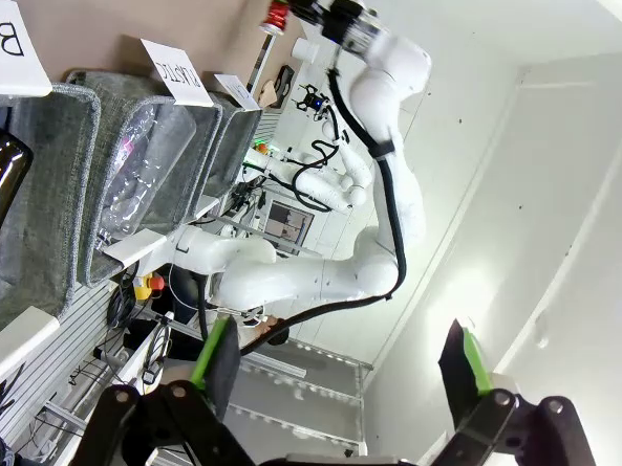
### Which sits in front relative to the camera, pixel [389, 379] or pixel [415, 446]?
pixel [415, 446]

### I want to know how far pixel [441, 189] is from the camera.
approx. 11.7 ft

### what is distance between pixel [437, 402] and pixel [483, 171]
approx. 7.2 ft

### Is pixel [483, 171] further back in the scene than pixel [437, 402]? (yes/no)
yes

